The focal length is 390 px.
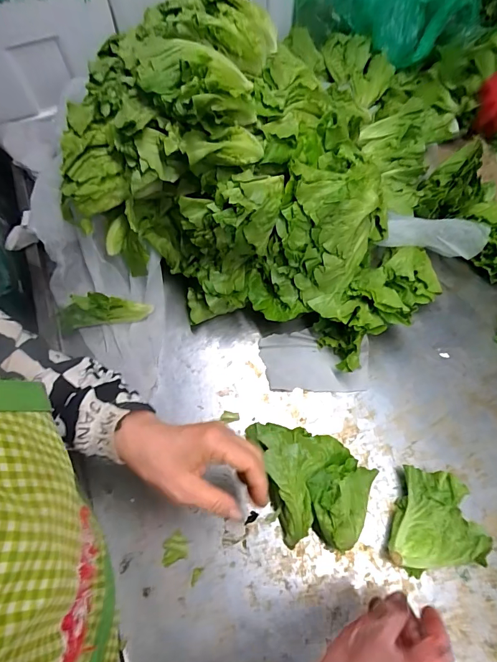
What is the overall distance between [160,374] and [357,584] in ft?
1.129

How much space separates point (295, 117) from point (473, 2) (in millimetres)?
518

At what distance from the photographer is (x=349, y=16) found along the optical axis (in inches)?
28.44

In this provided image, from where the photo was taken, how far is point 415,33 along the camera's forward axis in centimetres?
68.4

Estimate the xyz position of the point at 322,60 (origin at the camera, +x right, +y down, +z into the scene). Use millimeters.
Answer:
(139, -507, 738)

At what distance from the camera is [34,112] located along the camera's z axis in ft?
2.550

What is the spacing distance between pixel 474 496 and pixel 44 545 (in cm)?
46.6

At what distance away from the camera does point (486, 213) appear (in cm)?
59.4

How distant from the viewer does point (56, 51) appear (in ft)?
2.402

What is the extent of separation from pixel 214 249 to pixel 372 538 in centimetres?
39.5

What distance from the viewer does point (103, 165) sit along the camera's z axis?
511 mm

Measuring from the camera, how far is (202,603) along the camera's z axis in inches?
16.85

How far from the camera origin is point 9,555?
0.201 metres

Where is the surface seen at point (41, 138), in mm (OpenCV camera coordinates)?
(-382, -355, 726)

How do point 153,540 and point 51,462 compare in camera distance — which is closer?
point 51,462

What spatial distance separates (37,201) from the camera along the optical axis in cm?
56.2

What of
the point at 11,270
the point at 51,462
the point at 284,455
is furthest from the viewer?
the point at 11,270

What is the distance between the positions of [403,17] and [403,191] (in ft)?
1.029

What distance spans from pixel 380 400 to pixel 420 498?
0.126m

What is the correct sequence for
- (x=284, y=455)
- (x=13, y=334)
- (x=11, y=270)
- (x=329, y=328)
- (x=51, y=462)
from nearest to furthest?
(x=51, y=462)
(x=13, y=334)
(x=284, y=455)
(x=329, y=328)
(x=11, y=270)

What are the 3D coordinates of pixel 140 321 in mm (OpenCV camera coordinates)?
(-162, -14, 589)

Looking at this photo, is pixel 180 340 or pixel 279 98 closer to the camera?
pixel 279 98

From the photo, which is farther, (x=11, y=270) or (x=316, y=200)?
(x=11, y=270)
